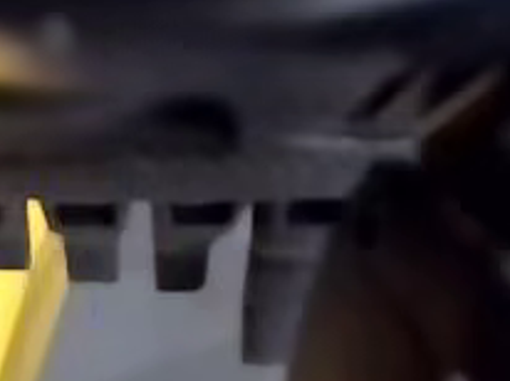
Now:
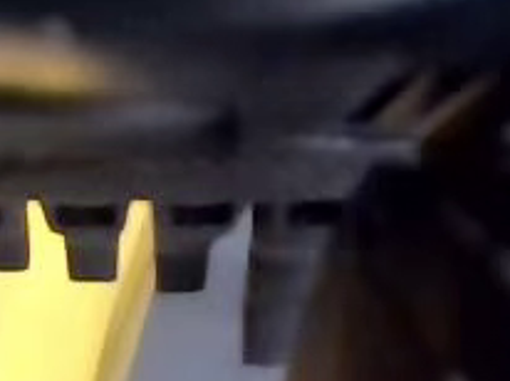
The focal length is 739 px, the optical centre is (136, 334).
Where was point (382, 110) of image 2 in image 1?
on the gripper
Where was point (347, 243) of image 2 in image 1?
on the gripper
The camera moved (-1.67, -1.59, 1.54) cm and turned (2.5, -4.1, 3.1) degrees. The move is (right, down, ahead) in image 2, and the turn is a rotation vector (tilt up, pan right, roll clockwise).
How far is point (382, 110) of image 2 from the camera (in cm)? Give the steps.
Match in image 1: it moves with the camera, so can't triangulate
Depth by eye: about 5.3 cm
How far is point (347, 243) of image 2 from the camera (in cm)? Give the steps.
Match in image 1: it moves with the camera, so can't triangulate
Depth by eye: about 6.6 cm
